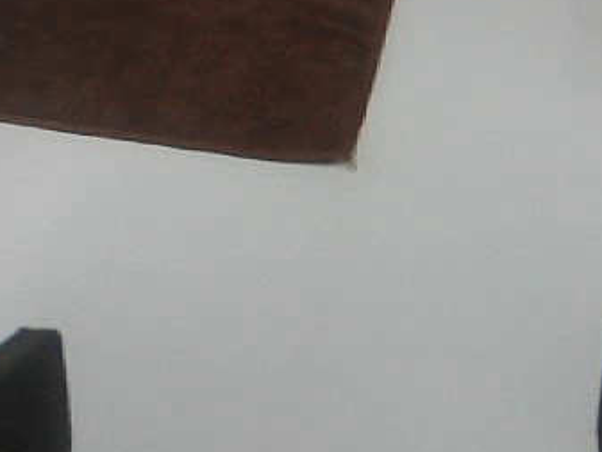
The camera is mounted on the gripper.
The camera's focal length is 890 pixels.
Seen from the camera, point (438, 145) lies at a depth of 47.2 centimeters.
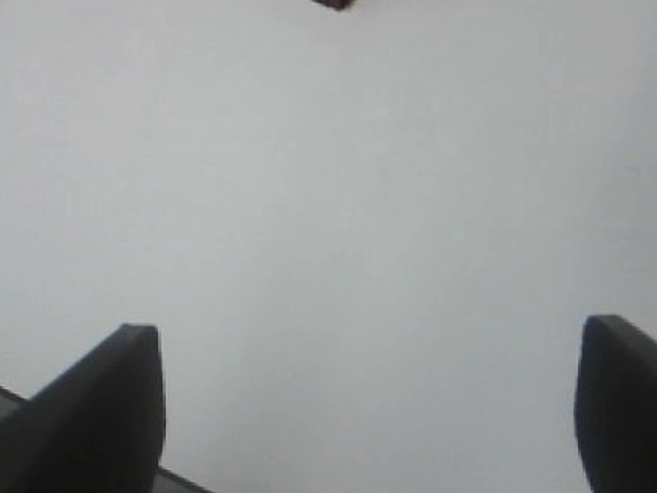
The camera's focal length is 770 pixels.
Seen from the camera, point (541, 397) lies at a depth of 34.1 centimeters.
